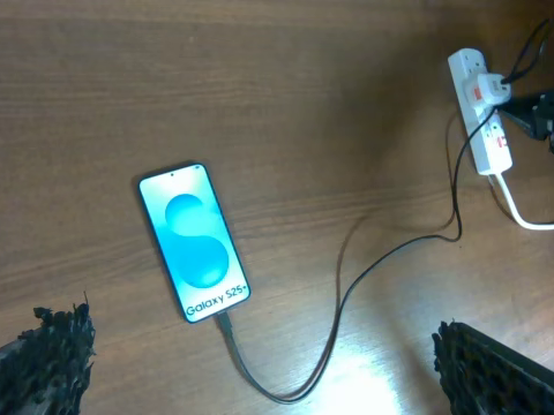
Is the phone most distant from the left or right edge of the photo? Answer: right
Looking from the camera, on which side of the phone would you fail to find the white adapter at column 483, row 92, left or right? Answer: left
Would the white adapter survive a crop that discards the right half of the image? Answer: no
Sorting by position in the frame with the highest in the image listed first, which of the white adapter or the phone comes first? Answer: the white adapter
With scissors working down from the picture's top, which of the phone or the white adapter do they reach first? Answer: the white adapter
